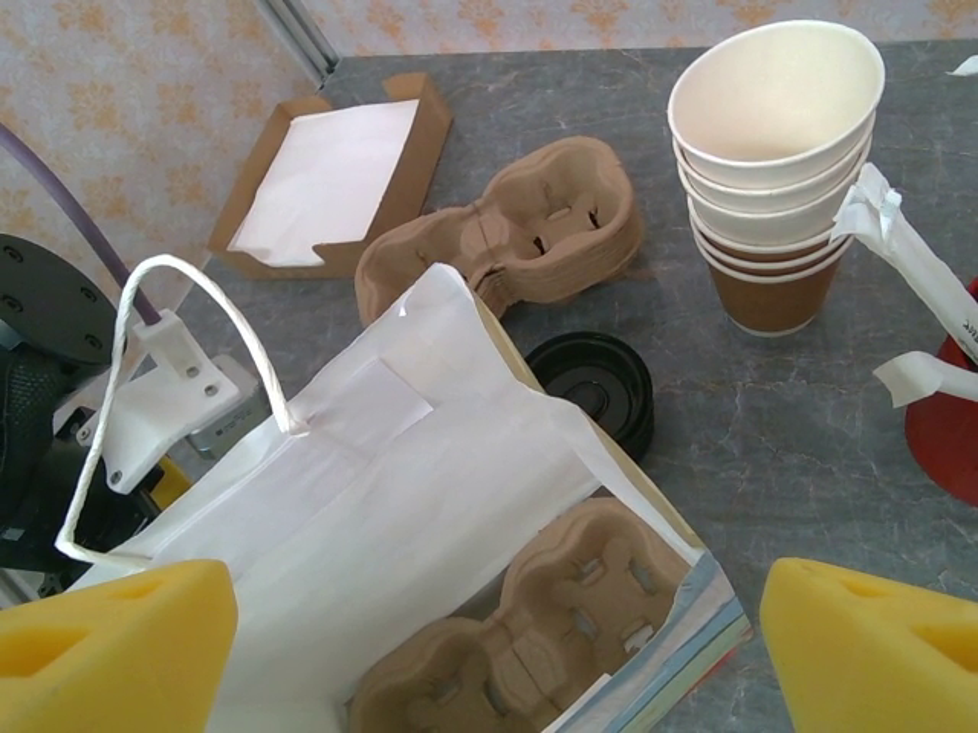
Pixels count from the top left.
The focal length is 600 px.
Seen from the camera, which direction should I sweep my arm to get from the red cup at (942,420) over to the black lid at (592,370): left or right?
left
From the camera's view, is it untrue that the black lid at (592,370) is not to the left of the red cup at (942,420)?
yes
